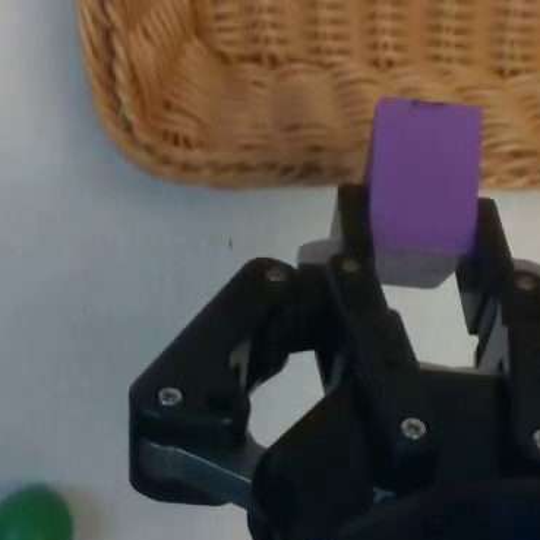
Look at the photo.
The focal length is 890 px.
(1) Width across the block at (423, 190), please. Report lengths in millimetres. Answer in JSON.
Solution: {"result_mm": 26}
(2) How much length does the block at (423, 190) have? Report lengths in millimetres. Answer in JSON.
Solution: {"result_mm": 45}
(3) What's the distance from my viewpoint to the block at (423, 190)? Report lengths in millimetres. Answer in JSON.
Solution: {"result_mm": 209}
